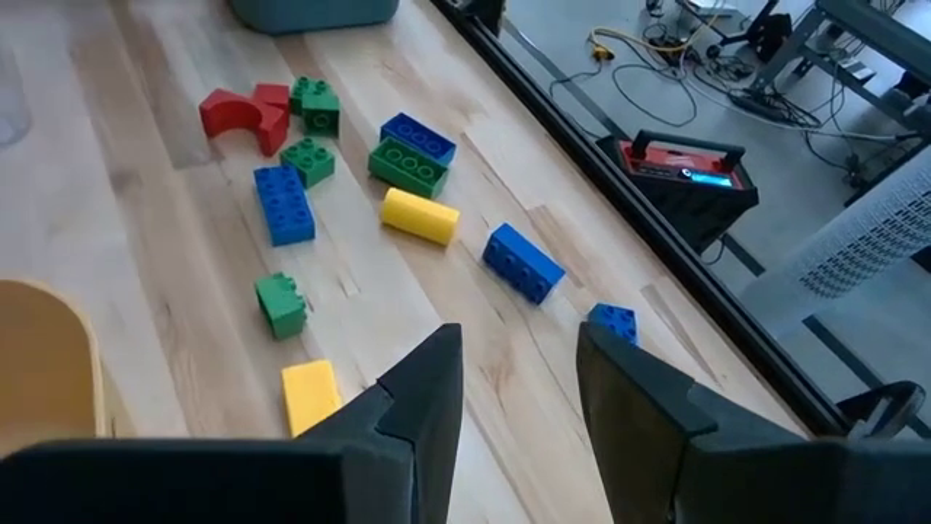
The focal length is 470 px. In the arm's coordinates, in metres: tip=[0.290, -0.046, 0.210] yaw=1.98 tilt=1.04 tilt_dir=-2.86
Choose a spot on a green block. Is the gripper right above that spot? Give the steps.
Green block: pixel (399, 165)
Going straight down, the gripper lands at: (410, 521)
Error right in the picture ≈ -0.036 m
Error up in the picture ≈ 0.278 m
Picture right, in the arm's axes = (cos(yaw), sin(yaw)) = (cos(1.98), sin(1.98)) = (-0.398, 0.917)
Picture up, in the arm's axes = (-sin(yaw), cos(yaw)) = (-0.917, -0.398)
Move = error right × picture right + error up × picture up = -0.036 × (-0.398, 0.917) + 0.278 × (-0.917, -0.398) = (-0.241, -0.144) m
Goal = tip + move = (0.290, -0.046) + (-0.241, -0.144) = (0.049, -0.190) m
Length of the move = √((-0.241)² + (-0.144)²) = 0.281 m
Lined up (within 0.02 m)? 0.281 ≥ 0.02, so no
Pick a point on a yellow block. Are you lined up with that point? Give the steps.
Yellow block: pixel (422, 217)
Going straight down, the gripper lands at: (410, 521)
Error right in the picture ≈ -0.011 m (measured in the arm's xy plane; from this camera angle, the point appears right of the landing spot)
Error up in the picture ≈ 0.213 m
Picture right, in the arm's axes = (cos(yaw), sin(yaw)) = (cos(1.98), sin(1.98)) = (-0.398, 0.917)
Picture up, in the arm's axes = (-sin(yaw), cos(yaw)) = (-0.917, -0.398)
Move = error right × picture right + error up × picture up = -0.011 × (-0.398, 0.917) + 0.213 × (-0.917, -0.398) = (-0.191, -0.095) m
Goal = tip + move = (0.290, -0.046) + (-0.191, -0.095) = (0.099, -0.141) m
Length of the move = √((-0.191)² + (-0.095)²) = 0.213 m
Lined up (within 0.02 m)? 0.213 ≥ 0.02, so no
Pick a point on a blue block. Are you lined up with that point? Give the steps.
Blue block: pixel (512, 255)
Going straight down, the gripper lands at: (410, 521)
Error right in the picture ≈ 0.062 m
Error up in the picture ≈ 0.185 m
Picture right, in the arm's axes = (cos(yaw), sin(yaw)) = (cos(1.98), sin(1.98)) = (-0.398, 0.917)
Picture up, in the arm's axes = (-sin(yaw), cos(yaw)) = (-0.917, -0.398)
Move = error right × picture right + error up × picture up = 0.062 × (-0.398, 0.917) + 0.185 × (-0.917, -0.398) = (-0.194, -0.017) m
Goal = tip + move = (0.290, -0.046) + (-0.194, -0.017) = (0.096, -0.063) m
Length of the move = √((-0.194)² + (-0.017)²) = 0.195 m
Lined up (within 0.02 m)? 0.195 ≥ 0.02, so no
